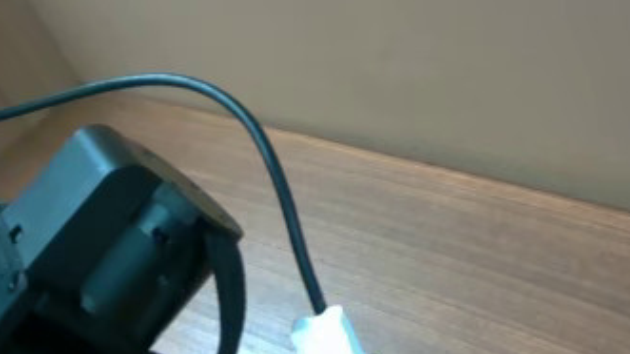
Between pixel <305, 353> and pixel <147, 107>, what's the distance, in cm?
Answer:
Close to 70.3 centimetres.
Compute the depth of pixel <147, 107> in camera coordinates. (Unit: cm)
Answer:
Around 86.9 centimetres.
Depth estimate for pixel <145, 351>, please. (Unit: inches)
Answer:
Its depth is about 8.7 inches.
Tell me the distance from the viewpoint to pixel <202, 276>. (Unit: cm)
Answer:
22.2 centimetres.
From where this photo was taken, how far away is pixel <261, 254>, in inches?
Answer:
Somewhere near 24.0 inches.
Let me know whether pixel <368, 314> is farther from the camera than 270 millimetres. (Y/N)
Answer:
Y
